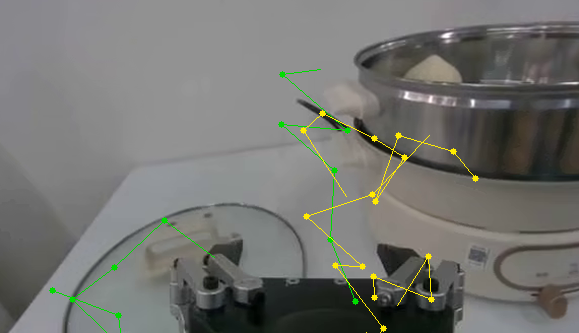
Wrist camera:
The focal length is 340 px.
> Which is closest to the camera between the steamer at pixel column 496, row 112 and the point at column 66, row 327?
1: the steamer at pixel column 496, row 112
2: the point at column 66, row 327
1: the steamer at pixel column 496, row 112
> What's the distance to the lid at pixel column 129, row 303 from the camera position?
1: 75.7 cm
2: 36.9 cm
2: 36.9 cm
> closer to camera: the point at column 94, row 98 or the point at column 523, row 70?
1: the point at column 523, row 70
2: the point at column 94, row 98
1: the point at column 523, row 70
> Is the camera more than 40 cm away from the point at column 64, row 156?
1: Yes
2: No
1: Yes
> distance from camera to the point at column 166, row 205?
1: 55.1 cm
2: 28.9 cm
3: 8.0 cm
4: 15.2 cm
1: 55.1 cm
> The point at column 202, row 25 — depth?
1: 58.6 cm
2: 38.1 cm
1: 58.6 cm
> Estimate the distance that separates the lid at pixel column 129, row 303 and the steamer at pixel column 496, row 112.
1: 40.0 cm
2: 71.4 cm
1: 40.0 cm
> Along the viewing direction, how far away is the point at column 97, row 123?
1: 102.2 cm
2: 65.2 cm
2: 65.2 cm
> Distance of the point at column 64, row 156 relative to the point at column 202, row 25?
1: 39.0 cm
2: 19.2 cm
1: 39.0 cm
